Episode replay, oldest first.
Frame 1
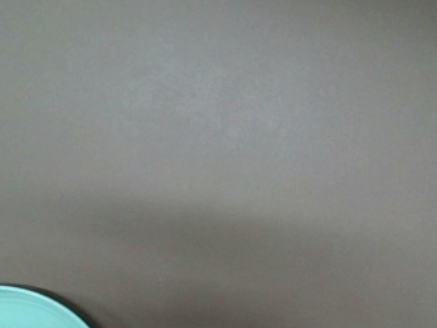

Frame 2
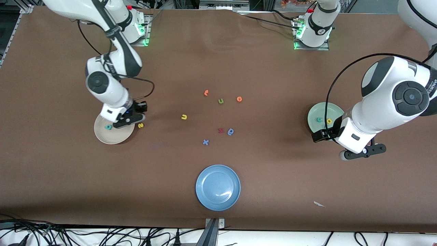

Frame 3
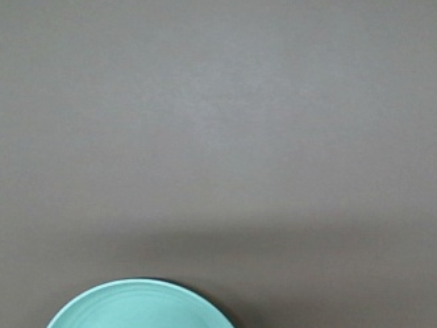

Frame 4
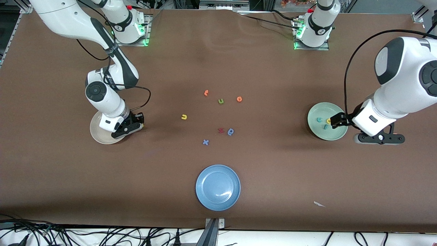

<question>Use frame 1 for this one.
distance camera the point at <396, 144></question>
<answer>432 millimeters</answer>
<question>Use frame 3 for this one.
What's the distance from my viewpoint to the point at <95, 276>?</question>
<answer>461 millimeters</answer>
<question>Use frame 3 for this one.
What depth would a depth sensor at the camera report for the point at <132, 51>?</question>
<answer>456 millimeters</answer>
